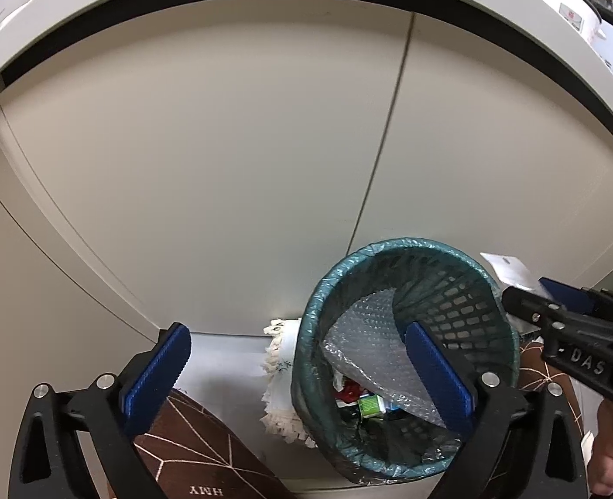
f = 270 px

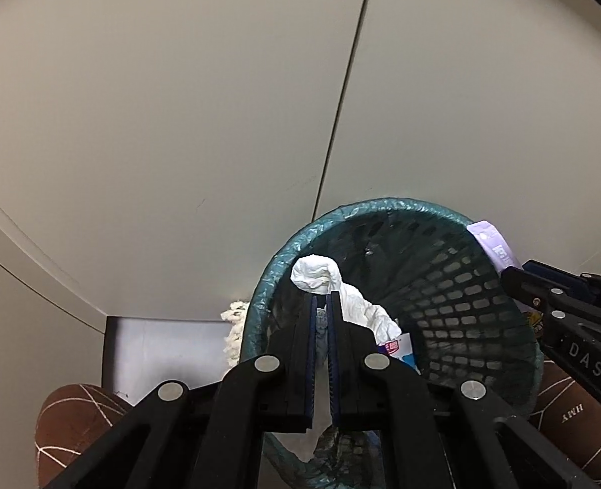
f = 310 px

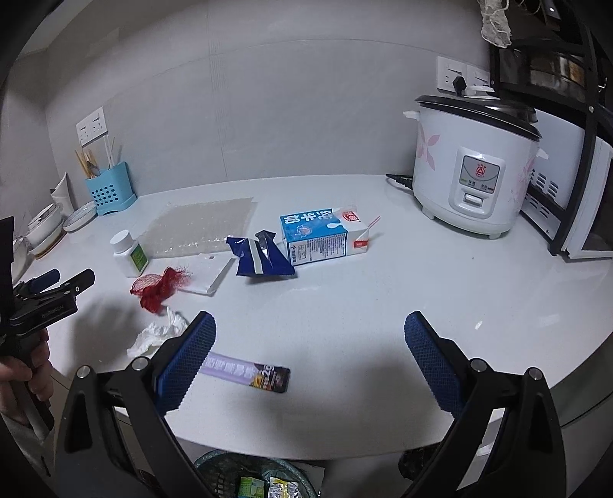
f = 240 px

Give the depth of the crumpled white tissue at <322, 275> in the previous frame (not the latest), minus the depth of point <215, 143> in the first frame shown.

-6.9 centimetres

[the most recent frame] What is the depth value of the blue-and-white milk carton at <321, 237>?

28.7 centimetres

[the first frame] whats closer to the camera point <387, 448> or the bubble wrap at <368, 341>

point <387, 448>

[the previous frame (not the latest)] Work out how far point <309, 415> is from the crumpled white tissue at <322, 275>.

7.2 centimetres

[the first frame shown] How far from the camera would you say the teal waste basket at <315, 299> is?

27.4 centimetres

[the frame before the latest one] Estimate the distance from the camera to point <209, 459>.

4.9 centimetres

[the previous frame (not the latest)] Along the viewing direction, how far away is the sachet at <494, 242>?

18.0 centimetres

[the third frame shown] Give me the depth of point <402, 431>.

13.8 centimetres

